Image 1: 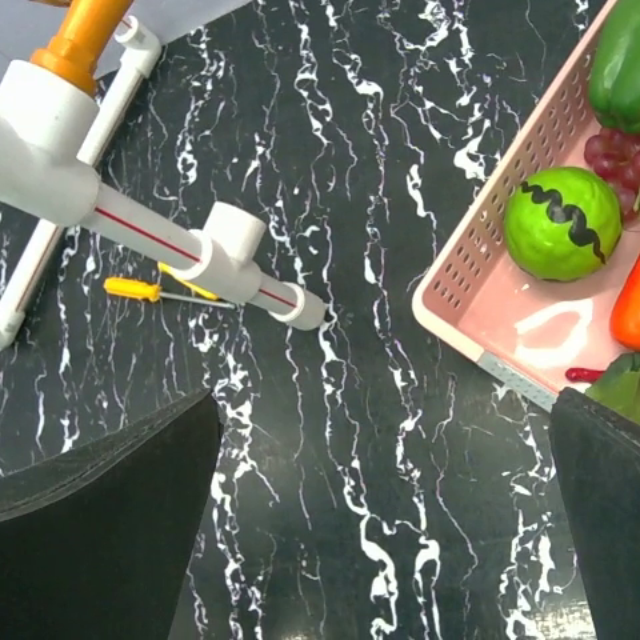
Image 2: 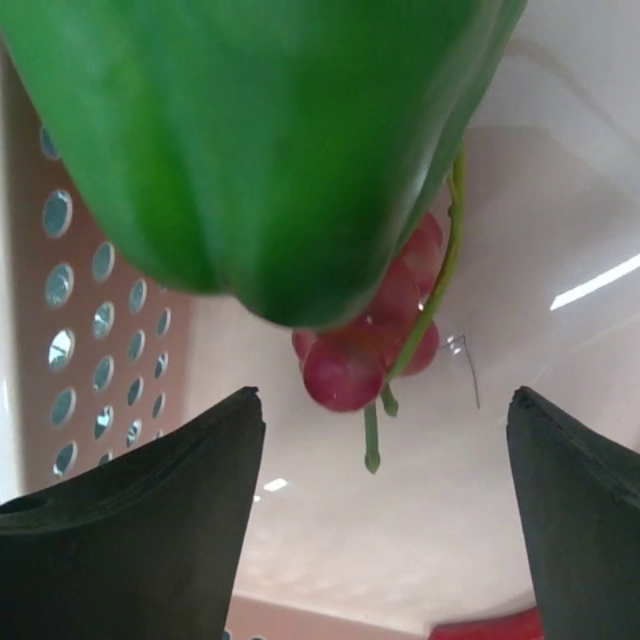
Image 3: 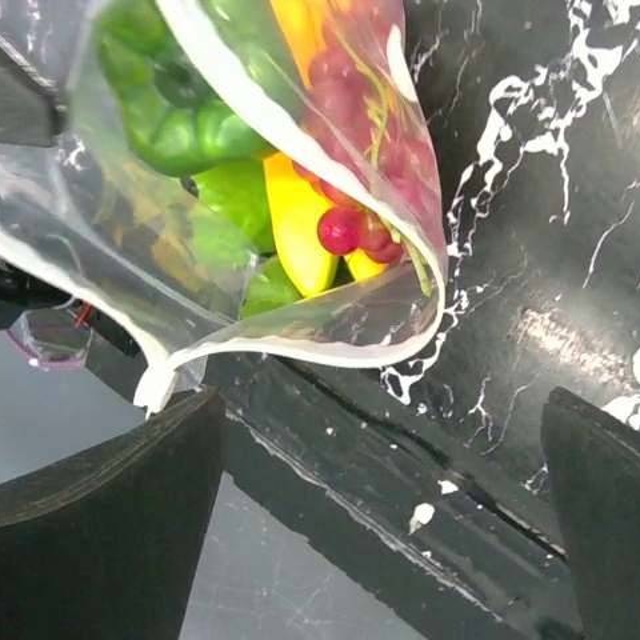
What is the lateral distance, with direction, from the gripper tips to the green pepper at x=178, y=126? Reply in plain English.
About 72 mm to the left.
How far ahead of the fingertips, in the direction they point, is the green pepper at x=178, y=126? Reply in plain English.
Still 104 mm.
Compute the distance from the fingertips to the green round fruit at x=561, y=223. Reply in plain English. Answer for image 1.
Around 270 mm to the green round fruit at x=561, y=223.
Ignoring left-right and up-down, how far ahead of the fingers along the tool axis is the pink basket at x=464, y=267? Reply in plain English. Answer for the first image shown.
Approx. 229 mm.
